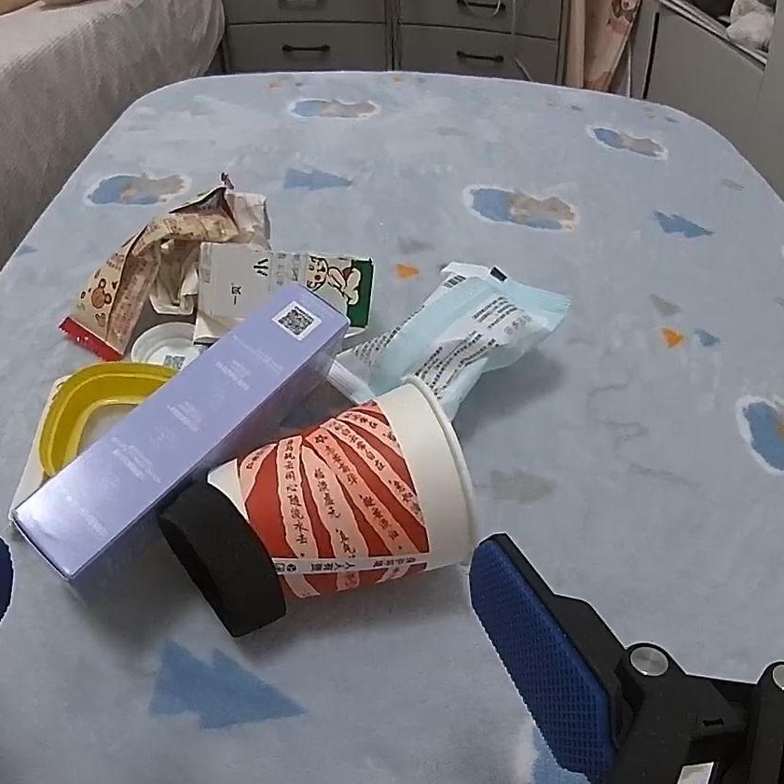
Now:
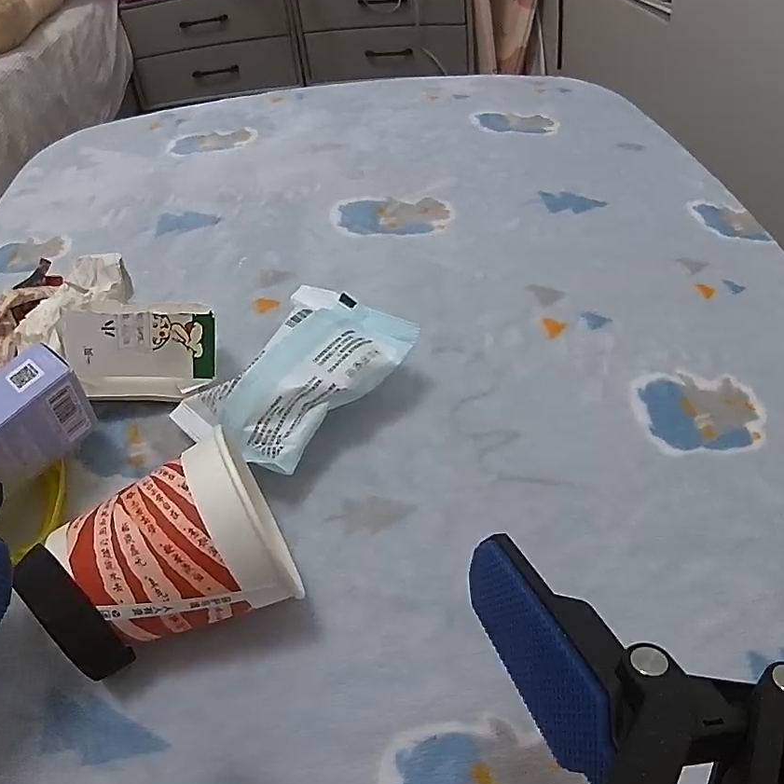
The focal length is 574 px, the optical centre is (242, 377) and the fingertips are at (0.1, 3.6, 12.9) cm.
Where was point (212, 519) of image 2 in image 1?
[420, 473]
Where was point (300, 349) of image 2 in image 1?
[456, 308]
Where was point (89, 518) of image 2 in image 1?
[267, 460]
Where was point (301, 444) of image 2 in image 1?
[459, 407]
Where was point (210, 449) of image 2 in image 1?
[414, 396]
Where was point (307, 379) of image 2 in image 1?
[467, 333]
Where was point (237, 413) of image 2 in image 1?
[395, 363]
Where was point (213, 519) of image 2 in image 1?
[422, 474]
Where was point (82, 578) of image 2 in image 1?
[260, 525]
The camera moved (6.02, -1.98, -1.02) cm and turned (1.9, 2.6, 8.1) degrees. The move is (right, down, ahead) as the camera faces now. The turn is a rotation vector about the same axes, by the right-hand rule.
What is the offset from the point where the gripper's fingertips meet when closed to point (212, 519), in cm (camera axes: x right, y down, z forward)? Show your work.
Match in image 1: (420, 473)
Lens distortion: small
Corrected for the turn = (420, 473) rotated by (-1.9, -2.6, -8.1) degrees = (406, 467)
Disparity in x = 406 - 212 = 194 px
Pixels from centre = 406 - 242 = 164 px
Depth = (focal length × move right - pixels from centre × move ahead) / disparity = (574 × 6.02 - 164 × (-1.02)) / 194 = (3455.48 - (-167.28)) / 194 = 3622.76 / 194 = 18.7 cm
Right of the camera = (x - centre x) × depth / focal length = (212 - 242) × 18.7 / 574 = -1.0 cm
Down from the camera = (y - centre y) × depth / focal length = (519 - 377) × 18.7 / 574 = 4.6 cm
From the fingertips = (right, down, depth) - fingertips = (-1.0, 4.6, 18.7) - (0.1, 3.6, 12.9) = (-1.1, 1.0, 5.8) cm
Between the fingers? no
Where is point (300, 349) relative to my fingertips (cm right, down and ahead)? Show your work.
Match in image 1: (456, 308)
Lens distortion: too large to triangulate
Estimated depth ≈ 25.7 cm
Right of the camera = (x - centre x) × depth / focal length = (300 - 242) × 25.7 / 574 = 2.6 cm
Down from the camera = (y - centre y) × depth / focal length = (349 - 377) × 25.7 / 574 = -1.3 cm
From the fingertips = (right, down, depth) - fingertips = (2.6, -1.3, 25.7) - (0.1, 3.6, 12.9) = (2.5, -4.9, 12.8) cm
Between the fingers? no
